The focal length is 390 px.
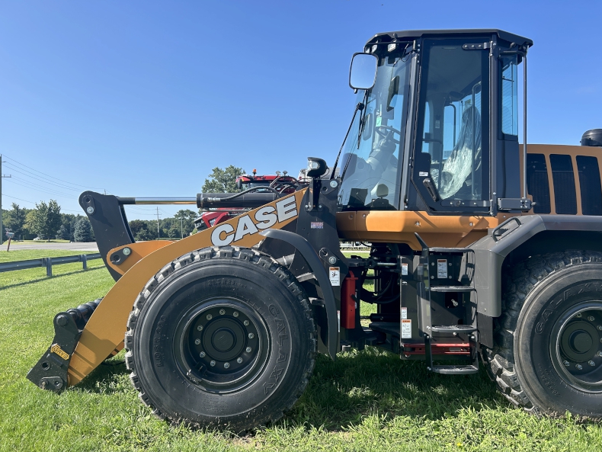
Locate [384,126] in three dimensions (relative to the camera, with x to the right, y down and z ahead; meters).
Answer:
(0.74, -0.89, 3.45)

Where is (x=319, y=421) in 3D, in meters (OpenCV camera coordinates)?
(0.14, 1.45, 2.87)

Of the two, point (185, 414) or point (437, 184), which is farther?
point (437, 184)

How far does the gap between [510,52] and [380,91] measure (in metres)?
1.09

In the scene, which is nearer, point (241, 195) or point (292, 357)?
point (292, 357)

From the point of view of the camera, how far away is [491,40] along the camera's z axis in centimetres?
324

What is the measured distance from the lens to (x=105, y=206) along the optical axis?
3.63 m

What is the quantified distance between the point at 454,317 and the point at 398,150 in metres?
1.46

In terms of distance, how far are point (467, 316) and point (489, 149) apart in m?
1.40

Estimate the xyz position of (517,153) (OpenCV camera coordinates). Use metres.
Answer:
(1.85, -0.62, 3.30)

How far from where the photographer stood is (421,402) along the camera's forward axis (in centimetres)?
316

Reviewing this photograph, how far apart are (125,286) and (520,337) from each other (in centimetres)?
305

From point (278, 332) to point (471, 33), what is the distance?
2.90 m

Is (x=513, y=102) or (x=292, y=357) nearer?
(x=292, y=357)

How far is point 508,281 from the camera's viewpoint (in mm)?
3143

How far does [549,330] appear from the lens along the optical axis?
288cm

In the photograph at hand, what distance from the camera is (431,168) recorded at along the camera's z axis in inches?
127

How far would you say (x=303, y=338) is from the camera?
109 inches

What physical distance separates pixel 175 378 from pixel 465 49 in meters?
3.46

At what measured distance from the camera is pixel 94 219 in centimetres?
359

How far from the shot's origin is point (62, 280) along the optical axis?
446 inches
